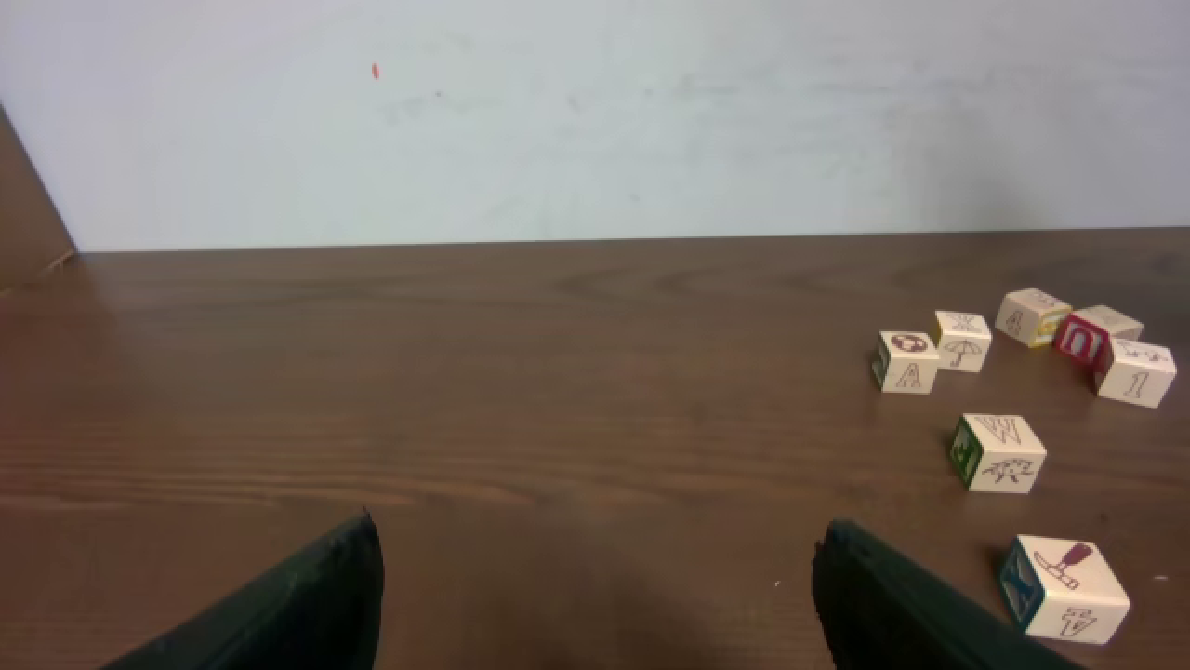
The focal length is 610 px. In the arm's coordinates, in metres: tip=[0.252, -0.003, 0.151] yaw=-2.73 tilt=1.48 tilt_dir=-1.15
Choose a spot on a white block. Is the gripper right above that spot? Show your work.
White block: pixel (1066, 587)
Spot straight below the gripper: below the picture
Gap right in the picture ~ 0.184 m
Gap up in the picture ~ 0.088 m
Picture right, in the arm's axes = (cos(yaw), sin(yaw)) = (cos(-2.73), sin(-2.73)) = (-0.916, -0.400)
Picture up, in the arm's axes = (-sin(yaw), cos(yaw)) = (0.400, -0.916)
Move = gap right * picture right + gap up * picture up = 0.184 * (-0.916, -0.400) + 0.088 * (0.400, -0.916) = (-0.133, -0.154) m
Target = tip + move = (0.252, -0.003) + (-0.133, -0.154) = (0.119, -0.157) m
Length of the move = sqrt((-0.133)**2 + (-0.154)**2) = 0.203 m
Lined up (within 0.02 m)? 0.203 >= 0.02, so no
